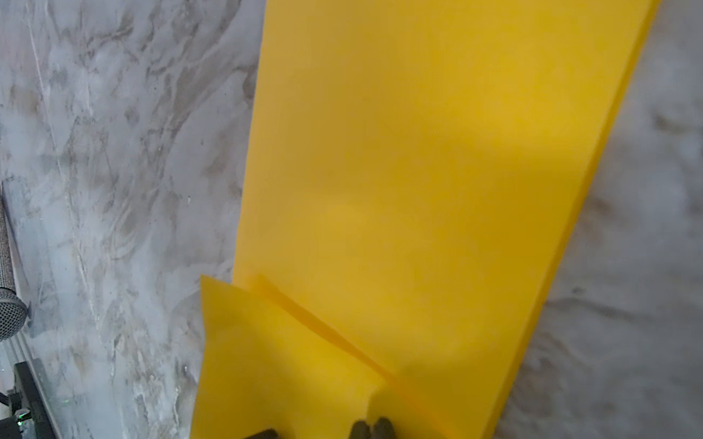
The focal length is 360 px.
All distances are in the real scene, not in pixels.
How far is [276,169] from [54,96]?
11.58 inches

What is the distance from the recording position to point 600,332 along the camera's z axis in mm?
62

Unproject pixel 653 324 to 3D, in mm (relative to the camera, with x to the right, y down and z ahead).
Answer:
(50, 16, 57)

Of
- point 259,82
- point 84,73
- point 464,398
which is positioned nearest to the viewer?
point 464,398

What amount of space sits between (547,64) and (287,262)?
85 mm

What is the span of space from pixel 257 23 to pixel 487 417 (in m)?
0.13

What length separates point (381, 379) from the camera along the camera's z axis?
0.09 m

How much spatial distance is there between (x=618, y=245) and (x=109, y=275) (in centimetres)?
26.7

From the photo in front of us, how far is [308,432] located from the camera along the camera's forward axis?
11.0 centimetres

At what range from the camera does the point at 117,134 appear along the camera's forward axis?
217mm

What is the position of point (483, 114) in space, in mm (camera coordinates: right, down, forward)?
(27, -20, 72)

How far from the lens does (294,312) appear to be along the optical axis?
11.5cm

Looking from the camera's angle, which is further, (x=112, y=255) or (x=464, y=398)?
(x=112, y=255)

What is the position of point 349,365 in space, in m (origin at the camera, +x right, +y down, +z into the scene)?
(0.000, 0.038, 0.098)

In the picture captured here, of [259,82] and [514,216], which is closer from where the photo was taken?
[514,216]

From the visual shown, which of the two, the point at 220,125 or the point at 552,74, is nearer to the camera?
the point at 552,74

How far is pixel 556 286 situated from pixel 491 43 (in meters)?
0.05

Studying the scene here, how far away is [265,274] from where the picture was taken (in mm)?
124

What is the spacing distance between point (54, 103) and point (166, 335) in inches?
9.34

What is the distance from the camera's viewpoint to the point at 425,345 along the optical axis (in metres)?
0.08

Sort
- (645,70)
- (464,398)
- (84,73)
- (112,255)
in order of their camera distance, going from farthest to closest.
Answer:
1. (84,73)
2. (112,255)
3. (464,398)
4. (645,70)

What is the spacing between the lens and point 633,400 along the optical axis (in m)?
0.06

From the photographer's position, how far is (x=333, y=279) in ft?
0.34
